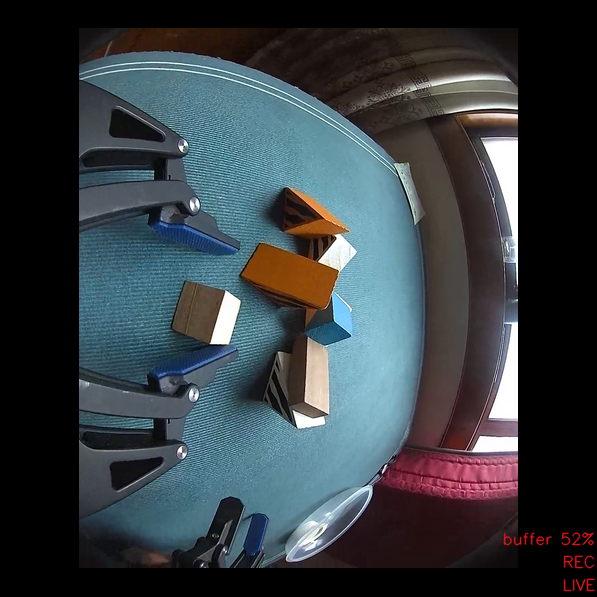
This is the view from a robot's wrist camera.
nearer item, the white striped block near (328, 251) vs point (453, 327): the white striped block near (328, 251)
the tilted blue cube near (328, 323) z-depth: 5.6 inches
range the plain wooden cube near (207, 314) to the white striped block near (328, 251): 4.1 inches
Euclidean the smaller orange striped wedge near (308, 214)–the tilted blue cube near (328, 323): 3.0 inches
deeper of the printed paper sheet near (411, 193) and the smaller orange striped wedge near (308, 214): the printed paper sheet
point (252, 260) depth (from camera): 5.4 inches
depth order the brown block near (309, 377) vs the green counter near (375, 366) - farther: the green counter
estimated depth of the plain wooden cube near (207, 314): 4.0 inches
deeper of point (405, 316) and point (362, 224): point (405, 316)
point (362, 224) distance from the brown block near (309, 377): 7.6 inches
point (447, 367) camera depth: 17.3 inches
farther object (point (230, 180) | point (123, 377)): point (230, 180)
